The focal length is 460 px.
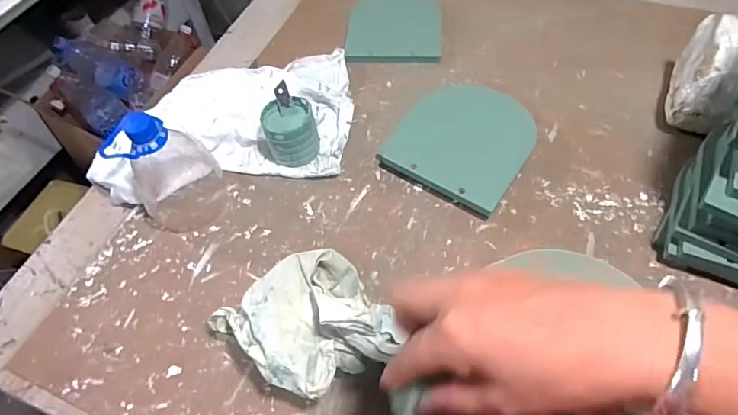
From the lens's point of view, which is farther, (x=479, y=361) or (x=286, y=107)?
(x=286, y=107)

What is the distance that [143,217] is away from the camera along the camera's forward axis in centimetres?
56.8

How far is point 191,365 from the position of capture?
464 mm

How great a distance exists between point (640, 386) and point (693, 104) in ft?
1.588

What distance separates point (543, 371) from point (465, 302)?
0.150ft

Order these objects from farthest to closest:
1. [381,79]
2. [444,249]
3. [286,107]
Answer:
[381,79] > [286,107] > [444,249]

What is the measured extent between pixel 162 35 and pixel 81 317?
119.6 centimetres

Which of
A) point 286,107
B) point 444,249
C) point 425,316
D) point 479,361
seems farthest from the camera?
point 286,107

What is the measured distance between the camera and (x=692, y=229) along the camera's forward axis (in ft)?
1.501

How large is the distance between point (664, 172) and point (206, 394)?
0.583 metres

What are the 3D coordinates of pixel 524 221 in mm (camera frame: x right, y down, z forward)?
(181, 16, 534)

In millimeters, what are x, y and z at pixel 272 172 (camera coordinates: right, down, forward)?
(-124, -46, 593)

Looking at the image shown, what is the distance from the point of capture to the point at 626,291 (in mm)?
217

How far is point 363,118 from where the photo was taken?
64.1 centimetres

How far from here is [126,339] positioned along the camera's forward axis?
0.485 meters

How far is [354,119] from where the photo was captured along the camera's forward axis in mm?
635

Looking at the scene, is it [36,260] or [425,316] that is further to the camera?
[36,260]

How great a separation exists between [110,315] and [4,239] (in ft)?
3.877

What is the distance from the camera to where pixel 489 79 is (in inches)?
26.58

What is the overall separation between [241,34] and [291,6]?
0.329 ft

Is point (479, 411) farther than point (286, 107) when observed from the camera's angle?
No

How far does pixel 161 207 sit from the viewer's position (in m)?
0.578

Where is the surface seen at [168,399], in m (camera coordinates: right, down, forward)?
(-0.194, 0.186, 0.446)
